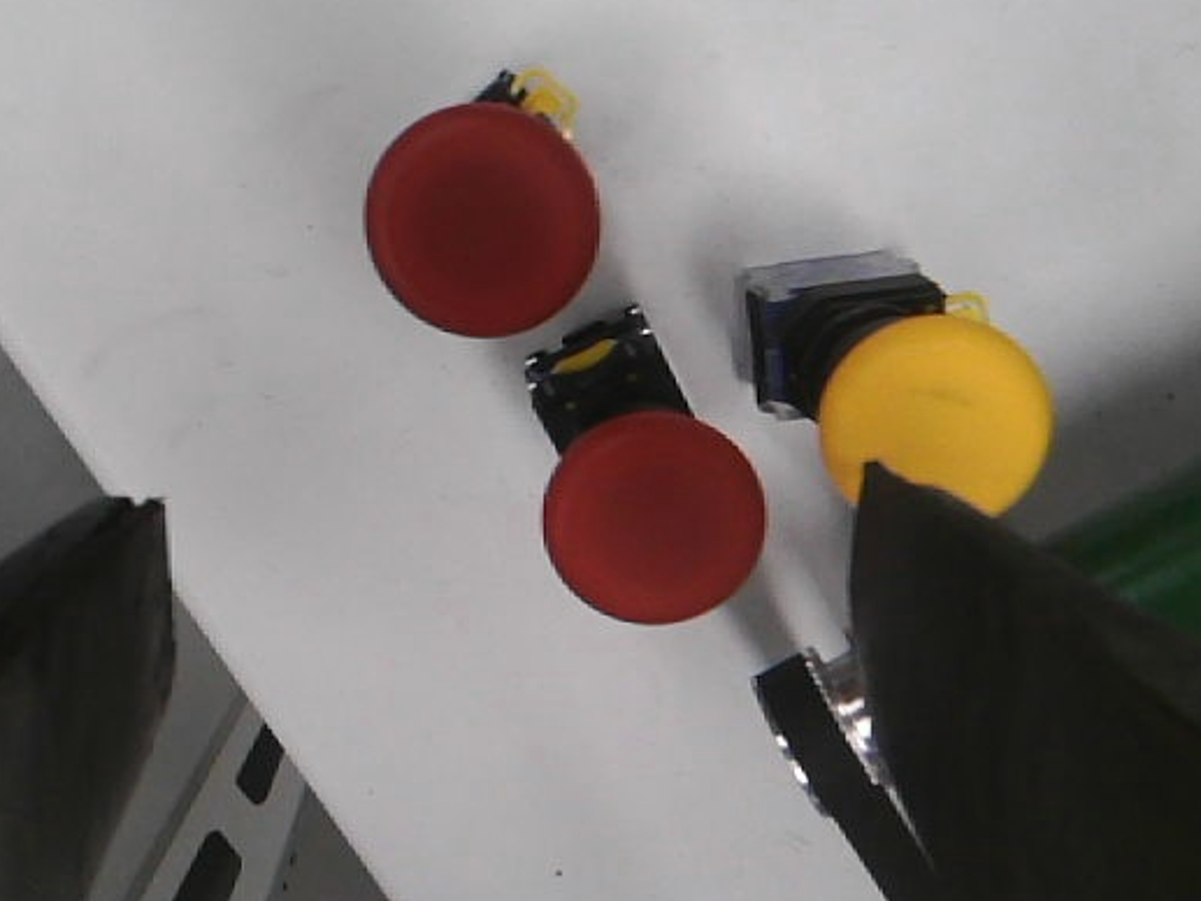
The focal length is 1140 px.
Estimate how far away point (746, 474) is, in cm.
19.7
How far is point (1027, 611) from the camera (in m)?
0.084
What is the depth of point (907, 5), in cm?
25.0
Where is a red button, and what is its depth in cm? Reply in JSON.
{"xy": [653, 507], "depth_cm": 19.5}
